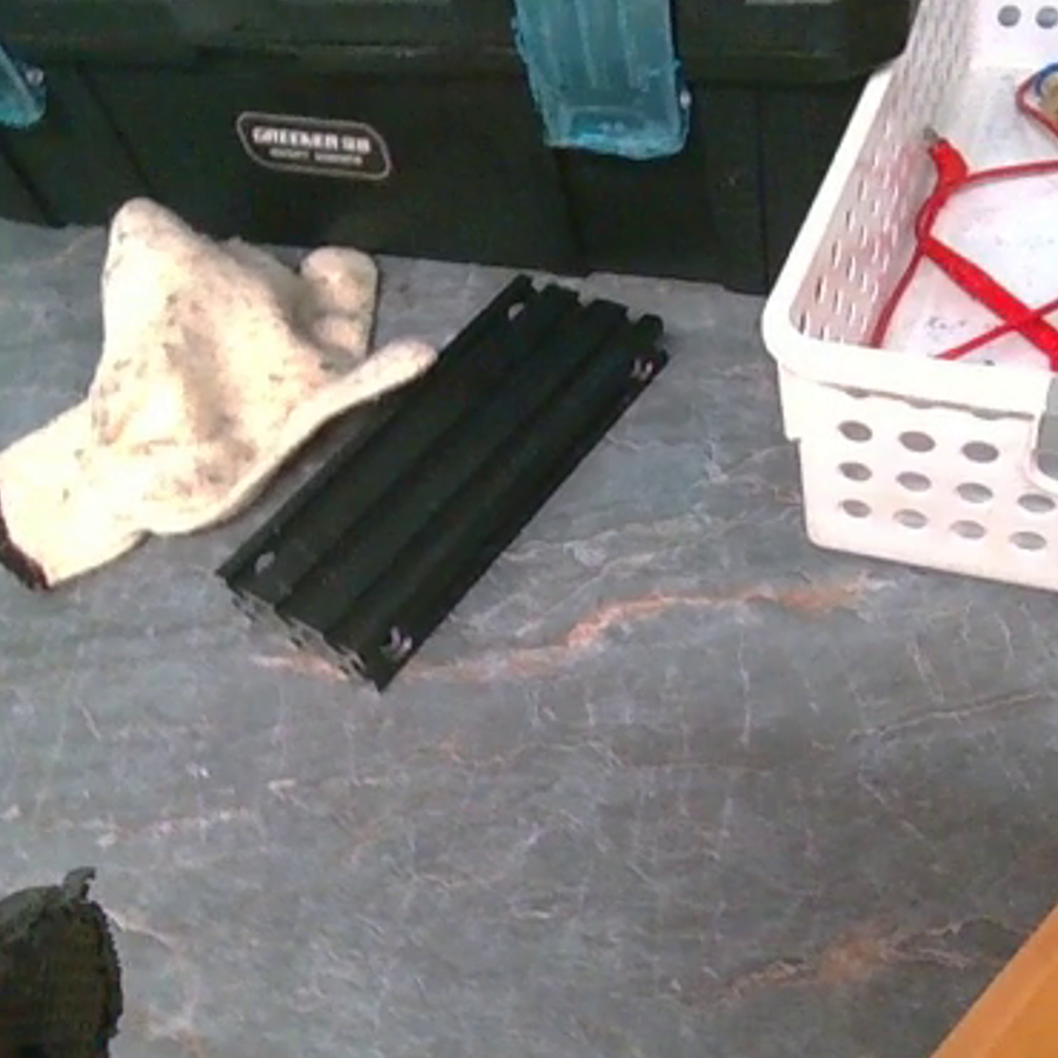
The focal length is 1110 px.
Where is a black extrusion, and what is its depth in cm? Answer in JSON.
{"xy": [367, 556], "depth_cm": 31.0}
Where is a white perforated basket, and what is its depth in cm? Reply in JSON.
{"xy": [922, 447], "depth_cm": 26.1}
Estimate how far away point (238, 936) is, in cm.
26.6
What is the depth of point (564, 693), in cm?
29.6
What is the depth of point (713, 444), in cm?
34.3
